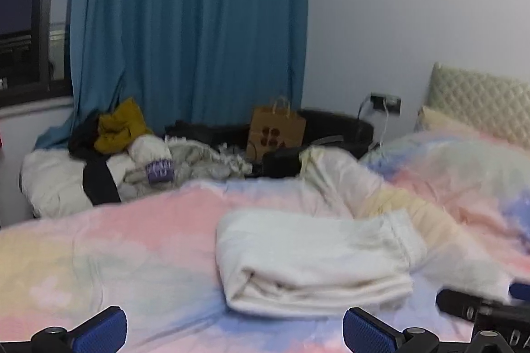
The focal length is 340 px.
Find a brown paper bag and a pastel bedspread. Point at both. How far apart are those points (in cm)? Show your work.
Brown paper bag: at (276, 131), depth ≈ 175.2 cm
Pastel bedspread: at (52, 271), depth ≈ 50.7 cm
Offset in the image plane ≈ 77.9 cm
Depth offset = 175.2 - 50.7 = 124.5 cm
Straight-line distance = √(offset in the image plane² + depth offset²) = √(77.9² + 124.5²) = 146.9 cm
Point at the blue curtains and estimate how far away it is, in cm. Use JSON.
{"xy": [187, 14], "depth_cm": 157.9}
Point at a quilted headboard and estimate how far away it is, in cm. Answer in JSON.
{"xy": [504, 109], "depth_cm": 90.1}
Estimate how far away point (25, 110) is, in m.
1.383
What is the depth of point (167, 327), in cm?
43.8
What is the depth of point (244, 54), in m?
1.818
